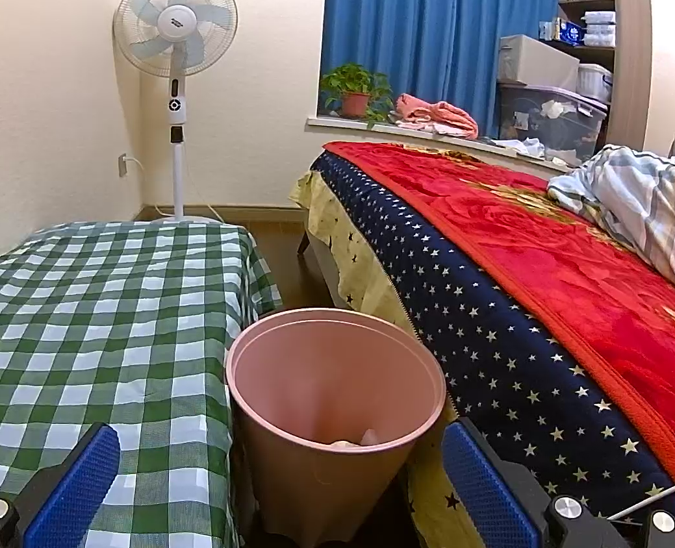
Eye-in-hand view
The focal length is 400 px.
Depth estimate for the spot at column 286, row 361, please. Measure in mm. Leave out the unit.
530

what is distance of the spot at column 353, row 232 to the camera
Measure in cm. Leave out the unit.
78.3

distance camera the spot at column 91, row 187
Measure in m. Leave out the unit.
1.045

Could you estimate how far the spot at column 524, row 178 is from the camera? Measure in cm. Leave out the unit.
118.4

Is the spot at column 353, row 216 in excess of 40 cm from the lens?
Yes.

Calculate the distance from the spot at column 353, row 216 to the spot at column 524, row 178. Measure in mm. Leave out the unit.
731

